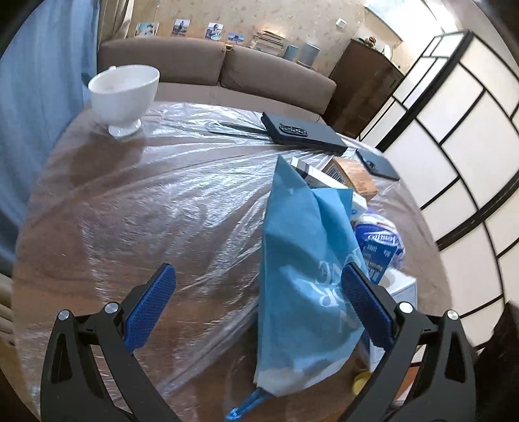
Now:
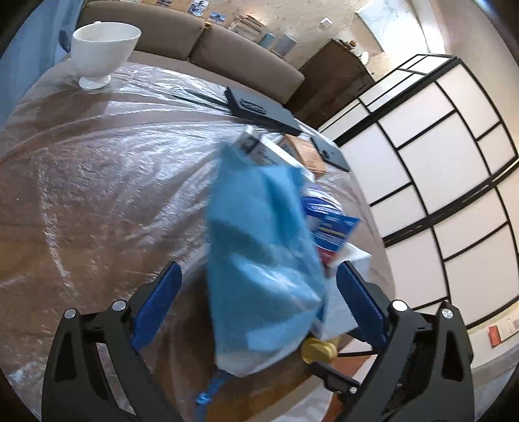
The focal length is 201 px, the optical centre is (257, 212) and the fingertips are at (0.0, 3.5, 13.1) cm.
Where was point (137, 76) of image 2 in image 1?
[167, 116]
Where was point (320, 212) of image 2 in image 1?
[375, 242]
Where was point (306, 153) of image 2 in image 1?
[355, 175]
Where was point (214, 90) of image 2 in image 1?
[250, 118]
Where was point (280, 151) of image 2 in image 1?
[329, 181]
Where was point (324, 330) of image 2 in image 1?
[372, 361]
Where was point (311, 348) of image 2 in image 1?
[363, 380]
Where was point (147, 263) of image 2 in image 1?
[203, 313]
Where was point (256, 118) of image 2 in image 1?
[298, 142]
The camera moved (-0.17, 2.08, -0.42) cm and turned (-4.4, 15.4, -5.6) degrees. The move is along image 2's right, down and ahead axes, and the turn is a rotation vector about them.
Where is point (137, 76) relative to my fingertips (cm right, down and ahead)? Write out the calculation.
In image 1: (167, 116)
Lens distortion: too large to triangulate
Estimated depth ~ 17.9 cm
Right of the camera ~ -15.6 cm
Down from the camera ~ -17.6 cm
Offset = (right, down, depth) - fingertips = (-15.6, -17.6, 17.9) - (0.0, 3.5, 13.1) = (-15.6, -21.1, 4.8) cm
Between the fingers? no
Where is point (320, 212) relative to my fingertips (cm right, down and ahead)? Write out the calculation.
In image 1: (375, 242)
Lens distortion: too large to triangulate
Estimated depth ~ 17.9 cm
Right of the camera ~ 5.9 cm
Down from the camera ~ 0.0 cm
Offset = (right, down, depth) - fingertips = (5.9, 0.0, 17.9) - (0.0, 3.5, 13.1) = (5.9, -3.5, 4.8) cm
Between the fingers? no
